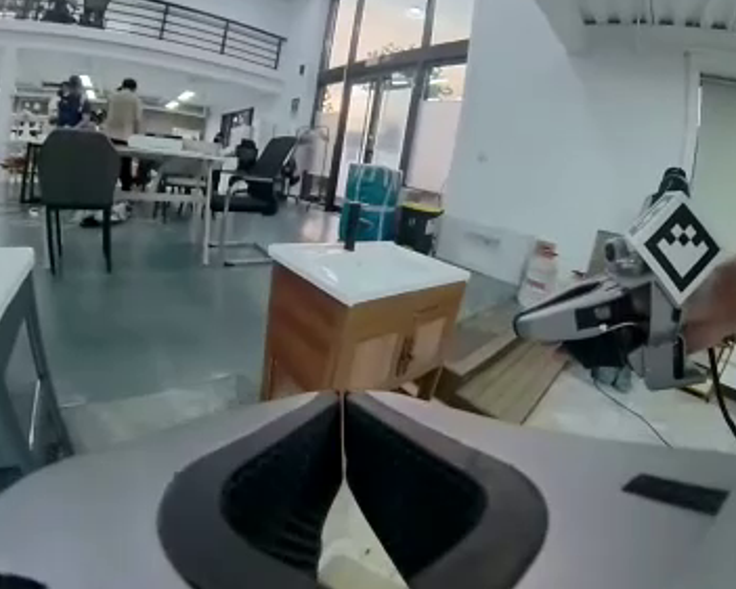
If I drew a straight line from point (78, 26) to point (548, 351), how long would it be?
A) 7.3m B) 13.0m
A) 7.3m

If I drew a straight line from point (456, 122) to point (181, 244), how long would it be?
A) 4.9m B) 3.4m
B) 3.4m

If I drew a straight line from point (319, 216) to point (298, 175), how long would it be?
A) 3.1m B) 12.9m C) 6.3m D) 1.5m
D) 1.5m

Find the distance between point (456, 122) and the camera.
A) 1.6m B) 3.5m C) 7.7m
B) 3.5m

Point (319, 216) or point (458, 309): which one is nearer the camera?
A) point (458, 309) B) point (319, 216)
A) point (458, 309)

